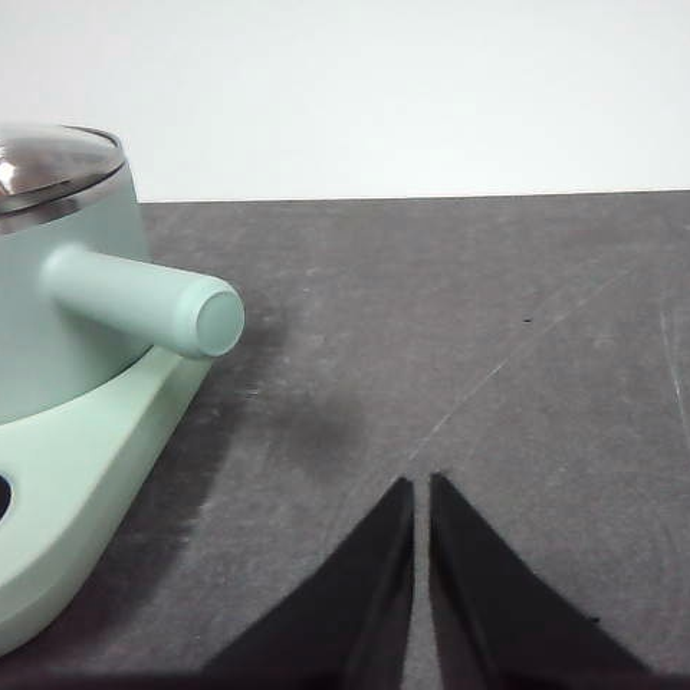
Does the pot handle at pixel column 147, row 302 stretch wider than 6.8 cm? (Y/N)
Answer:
N
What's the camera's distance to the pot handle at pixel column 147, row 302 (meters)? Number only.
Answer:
0.239
